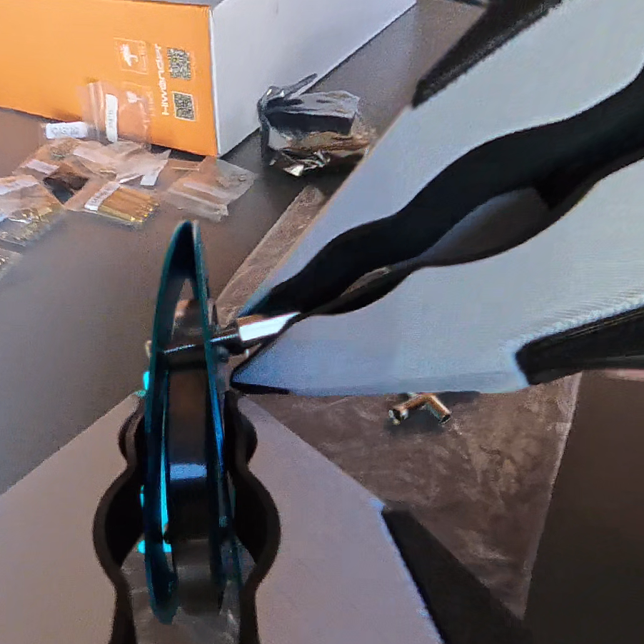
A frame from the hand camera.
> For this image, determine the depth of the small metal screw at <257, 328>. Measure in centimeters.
13.9
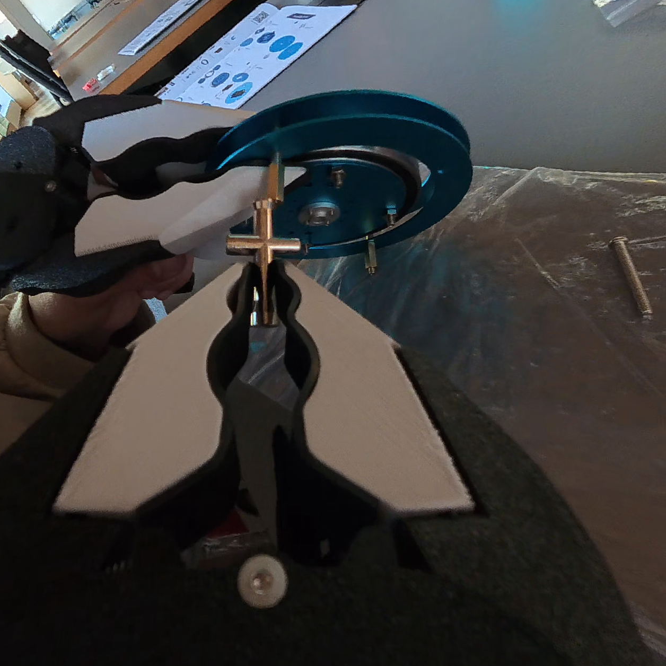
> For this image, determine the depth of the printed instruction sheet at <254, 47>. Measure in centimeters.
56.7
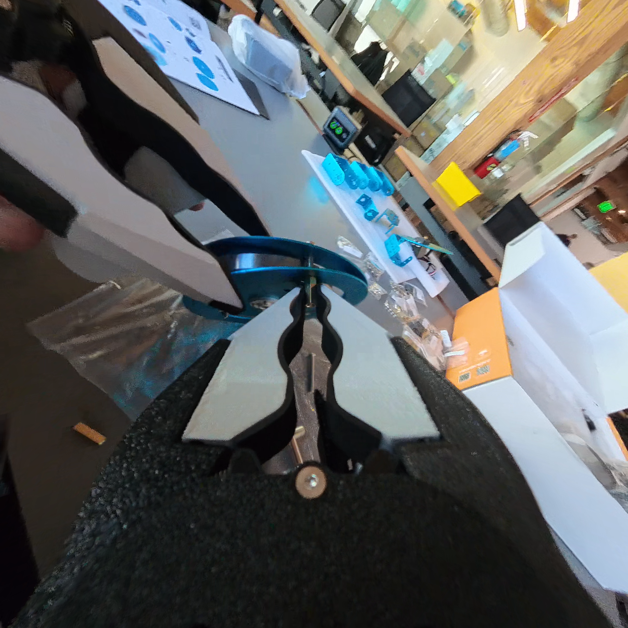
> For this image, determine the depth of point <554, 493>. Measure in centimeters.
32.3
